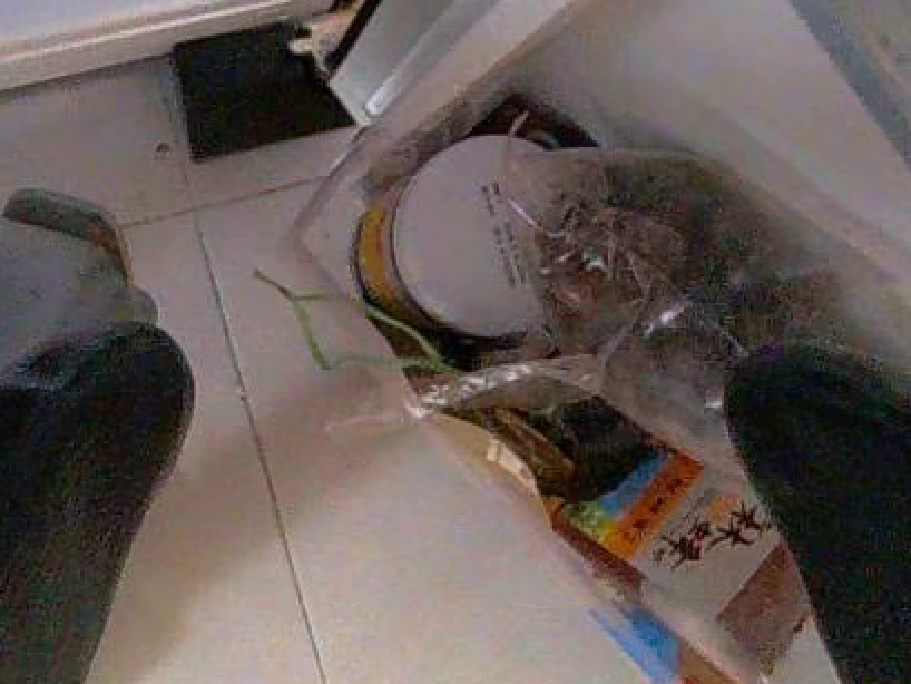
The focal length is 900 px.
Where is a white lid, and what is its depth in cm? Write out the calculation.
Location: (459, 261)
Opposite edges: (463, 332), (469, 138)
Size in the image = sqrt((469 - 463)^2 + (332 - 138)^2) = 194 px
Real size: about 7.5 cm
Depth = focal length * real size / size in the image = 900 * 7.5 / 194 = 34.8 cm
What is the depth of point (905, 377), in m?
0.084
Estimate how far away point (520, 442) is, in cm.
34.4
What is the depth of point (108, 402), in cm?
8.3
